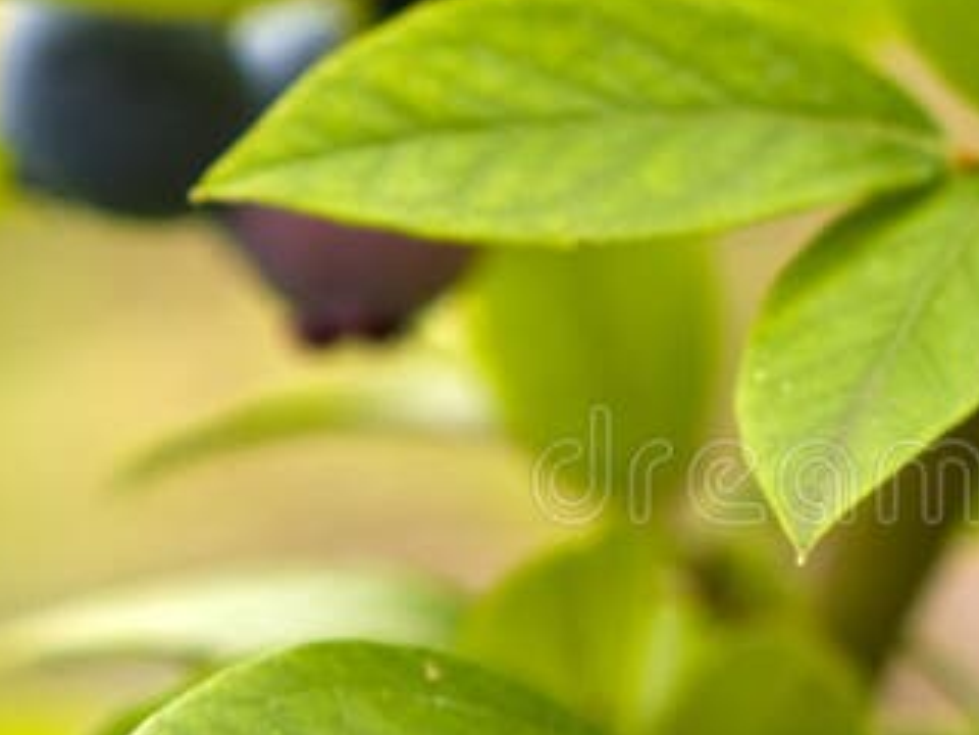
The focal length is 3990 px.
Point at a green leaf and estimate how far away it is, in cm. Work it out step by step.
Position in the image: (579, 117)
Endpoints: (206, 179), (922, 111)
Apparent size = √((922 − 206)² + (179 − 111)²) = 719 px
Actual size ≈ 3.6 cm
Distance from the camera = focal length × actual size ÷ apparent size = 3990 × 3.6 ÷ 719 = 20.0 cm
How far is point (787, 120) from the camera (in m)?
0.203
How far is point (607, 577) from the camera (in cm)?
24.2
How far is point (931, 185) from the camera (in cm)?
20.4
